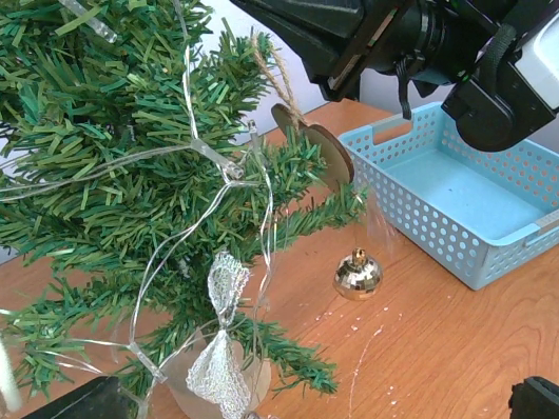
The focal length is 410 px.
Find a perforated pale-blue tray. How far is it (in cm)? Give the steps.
Position in the image: (483, 211)
Edges: (397, 116), (553, 245)
Size in the image = √((553 - 397)² + (245 - 116)²) = 202 px
Physical size ≈ 29.2 cm
Distance = focal length × physical size / size in the image = 410 × 29.2 / 202 = 59.3 cm
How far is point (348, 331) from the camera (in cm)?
44.5
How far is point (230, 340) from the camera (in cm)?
25.5
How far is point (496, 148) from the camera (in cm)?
33.2
